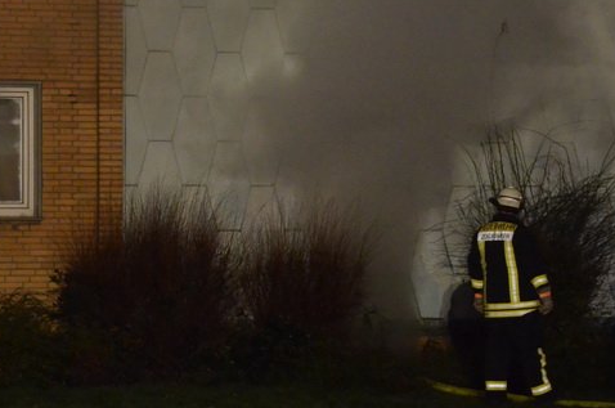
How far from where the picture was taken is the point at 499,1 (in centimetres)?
1321

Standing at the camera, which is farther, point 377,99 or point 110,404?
point 377,99

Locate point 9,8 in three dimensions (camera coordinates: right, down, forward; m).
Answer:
(-2.87, -1.89, 12.61)

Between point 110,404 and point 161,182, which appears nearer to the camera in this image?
point 110,404

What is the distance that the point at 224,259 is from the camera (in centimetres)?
1176

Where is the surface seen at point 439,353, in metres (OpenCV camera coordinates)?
(1.20, 1.37, 12.41)

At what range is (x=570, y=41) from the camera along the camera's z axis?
44.0ft

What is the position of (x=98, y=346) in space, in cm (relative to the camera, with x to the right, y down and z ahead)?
(-177, 121, 1116)

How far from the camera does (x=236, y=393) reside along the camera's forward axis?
1058 cm

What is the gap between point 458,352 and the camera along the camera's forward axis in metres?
13.0

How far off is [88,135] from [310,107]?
218 cm

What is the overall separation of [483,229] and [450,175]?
261 cm

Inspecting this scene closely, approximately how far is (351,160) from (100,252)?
261cm

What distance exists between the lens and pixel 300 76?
12.8 meters

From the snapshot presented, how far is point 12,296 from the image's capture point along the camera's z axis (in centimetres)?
1225

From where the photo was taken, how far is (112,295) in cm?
1152

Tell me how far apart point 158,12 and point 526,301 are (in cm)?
476

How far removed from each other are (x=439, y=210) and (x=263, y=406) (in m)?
3.91

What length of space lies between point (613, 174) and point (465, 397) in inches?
150

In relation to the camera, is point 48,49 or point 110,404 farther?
point 48,49

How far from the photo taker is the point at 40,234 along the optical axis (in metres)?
12.7
